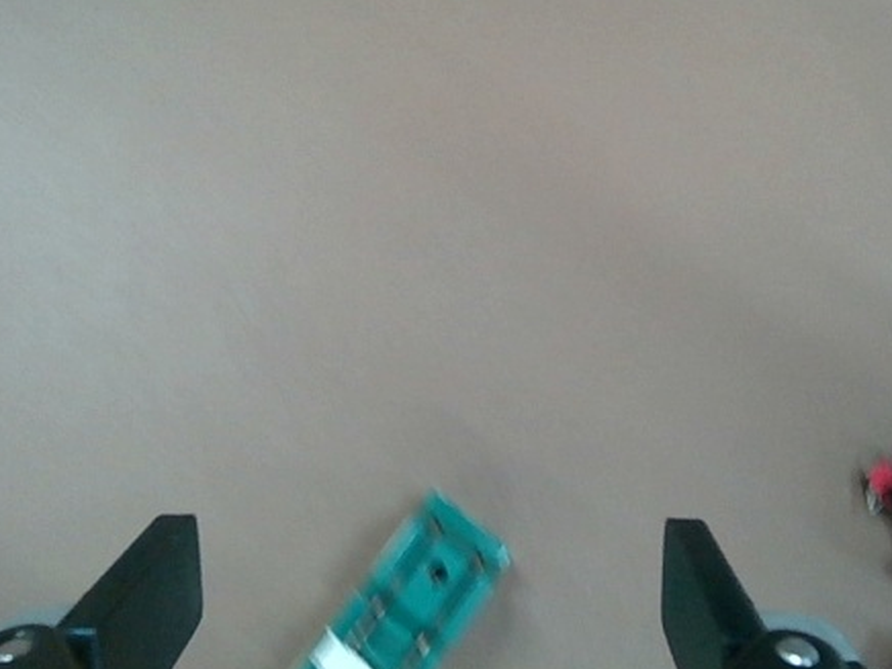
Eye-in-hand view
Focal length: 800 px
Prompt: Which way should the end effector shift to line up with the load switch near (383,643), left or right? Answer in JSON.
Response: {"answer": "left"}

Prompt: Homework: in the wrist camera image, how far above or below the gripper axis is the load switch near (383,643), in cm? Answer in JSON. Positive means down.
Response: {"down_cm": 9}

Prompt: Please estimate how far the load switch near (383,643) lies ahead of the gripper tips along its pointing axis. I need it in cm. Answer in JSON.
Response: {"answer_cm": 13}

